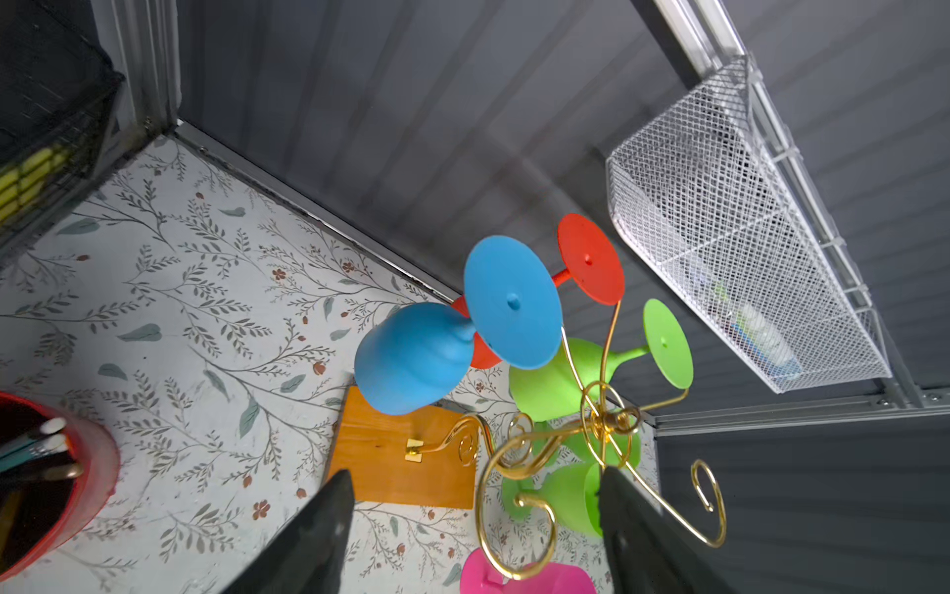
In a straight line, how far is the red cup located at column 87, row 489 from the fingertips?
Estimated at 294 mm.
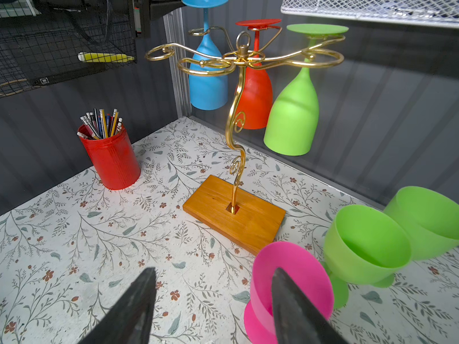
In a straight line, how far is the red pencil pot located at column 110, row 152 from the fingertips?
Estimated at 442 mm.
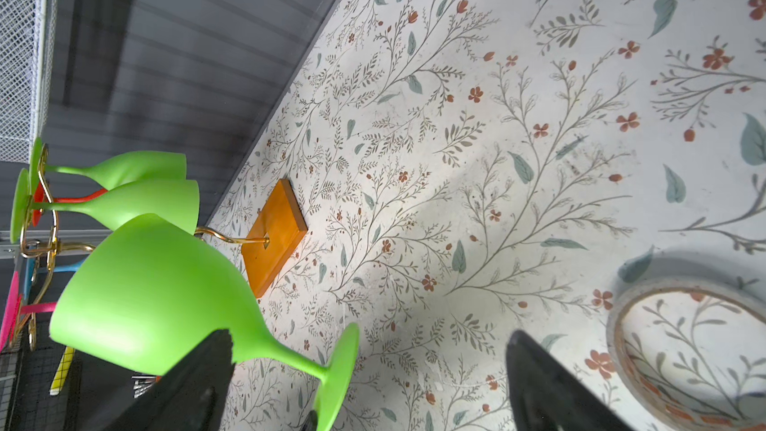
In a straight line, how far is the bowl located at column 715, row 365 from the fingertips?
Estimated at 254 mm.
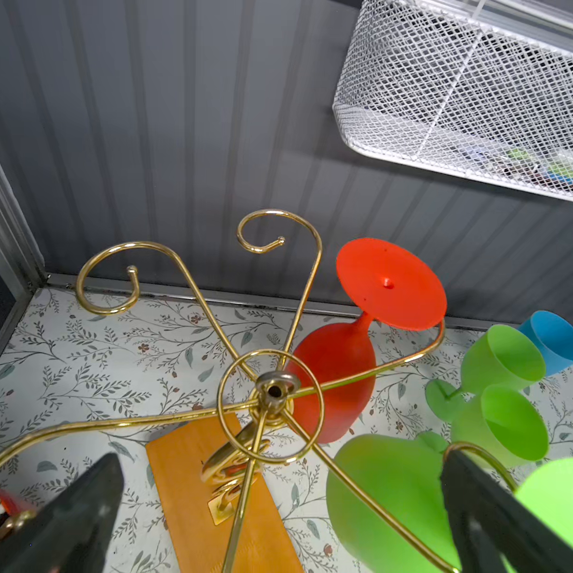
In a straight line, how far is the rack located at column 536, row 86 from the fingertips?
Estimated at 426 mm.
